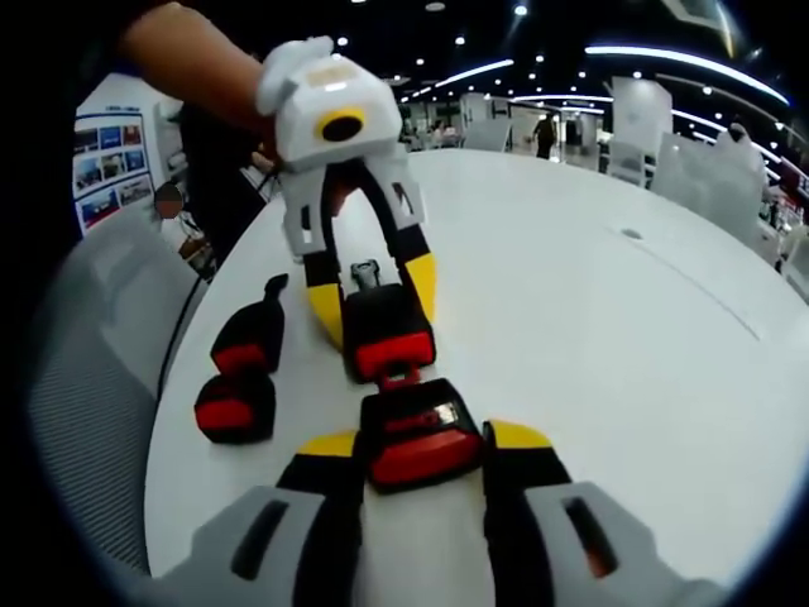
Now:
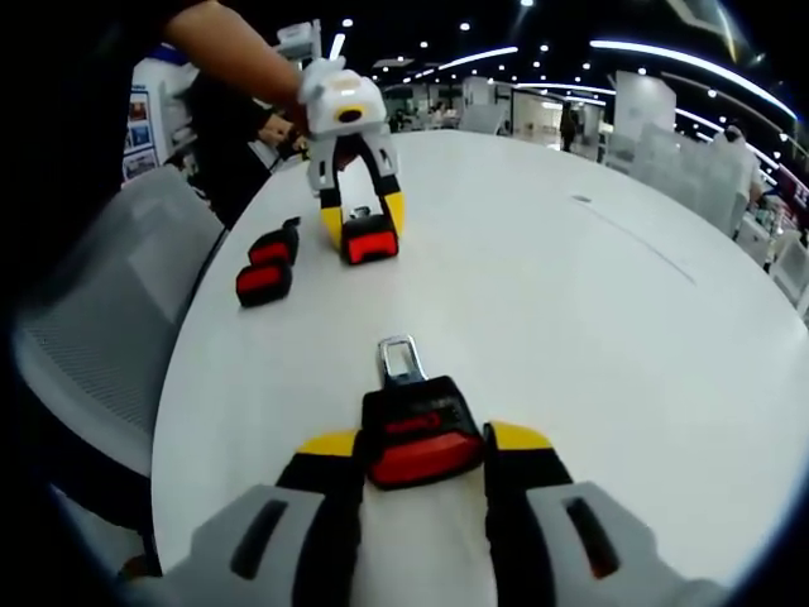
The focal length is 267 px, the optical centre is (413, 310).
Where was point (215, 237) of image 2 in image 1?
[188, 291]
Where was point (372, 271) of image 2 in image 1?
hidden
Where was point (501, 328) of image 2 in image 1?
hidden
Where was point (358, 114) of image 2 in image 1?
[356, 125]
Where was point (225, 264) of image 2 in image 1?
[196, 342]
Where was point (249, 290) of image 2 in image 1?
[214, 421]
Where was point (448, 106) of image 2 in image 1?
[447, 124]
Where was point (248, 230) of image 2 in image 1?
[227, 286]
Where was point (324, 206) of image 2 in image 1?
[311, 283]
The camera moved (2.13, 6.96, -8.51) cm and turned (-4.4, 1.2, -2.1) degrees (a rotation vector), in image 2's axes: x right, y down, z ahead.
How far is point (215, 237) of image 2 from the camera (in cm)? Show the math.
Same point in image 1: (188, 291)
Lens distortion: too large to triangulate
Depth ~ 36.0 cm
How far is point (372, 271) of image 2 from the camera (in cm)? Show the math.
Same point in image 1: hidden, so can't triangulate
Depth ~ 24.1 cm
